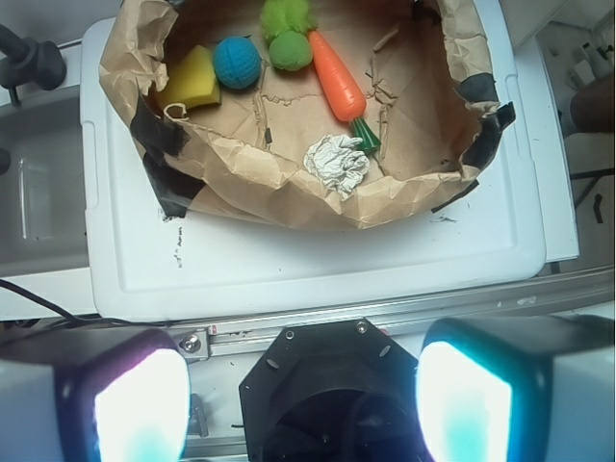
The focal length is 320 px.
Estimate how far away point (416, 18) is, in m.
0.271
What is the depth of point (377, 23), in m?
0.283
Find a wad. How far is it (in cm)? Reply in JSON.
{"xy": [338, 161], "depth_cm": 25.5}
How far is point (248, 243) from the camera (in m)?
0.279
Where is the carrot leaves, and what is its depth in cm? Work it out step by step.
Location: (365, 137)
Edge pixels: (352, 121), (375, 153)
Apparent size = √((375 - 352)² + (153 - 121)²) = 39 px
Physical size ≈ 3.4 cm
Depth = focal length × physical size / apparent size = 320 × 3.4 / 39 = 27.9 cm
